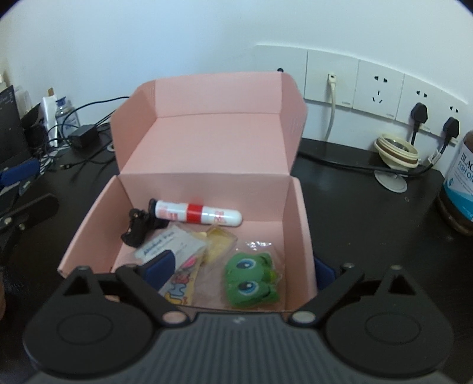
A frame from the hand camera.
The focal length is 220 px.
The black clip — depth? -> 190 mm.
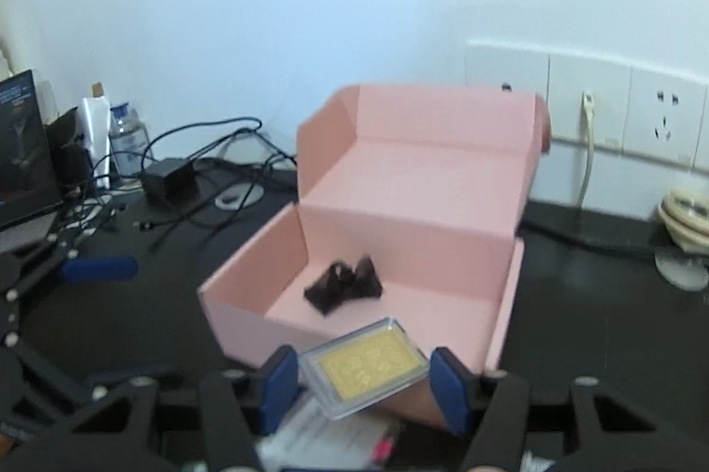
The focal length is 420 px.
The gold card — depth? -> 148 mm.
